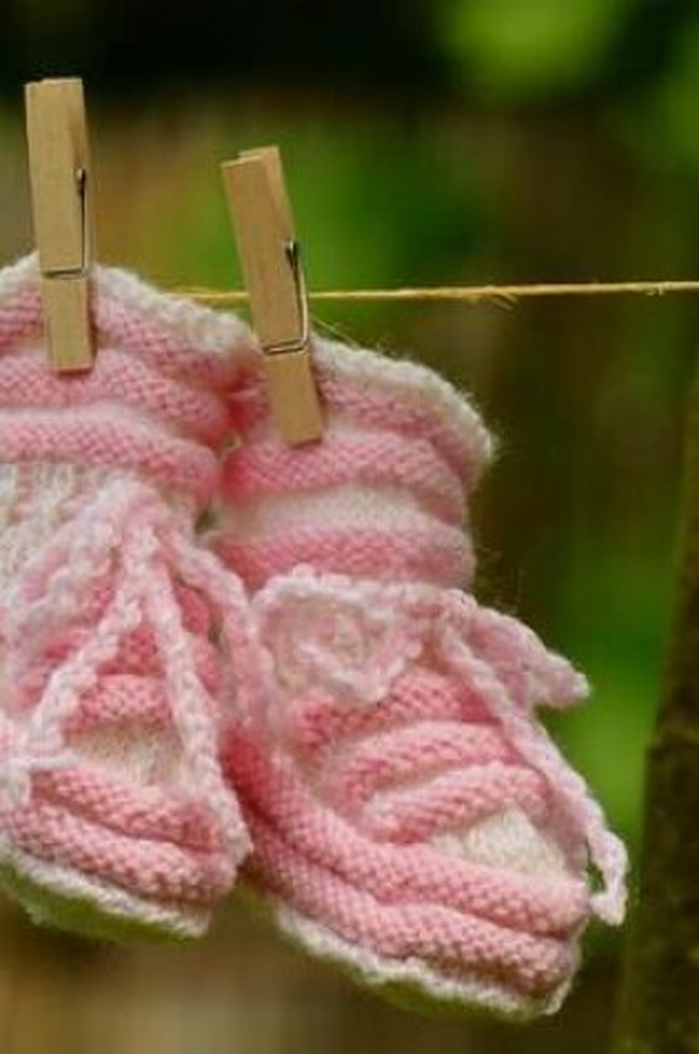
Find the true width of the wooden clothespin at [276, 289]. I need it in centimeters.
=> 0.9 centimeters
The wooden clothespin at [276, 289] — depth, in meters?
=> 0.792 meters
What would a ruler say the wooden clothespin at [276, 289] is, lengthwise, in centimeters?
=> 5.0 centimeters
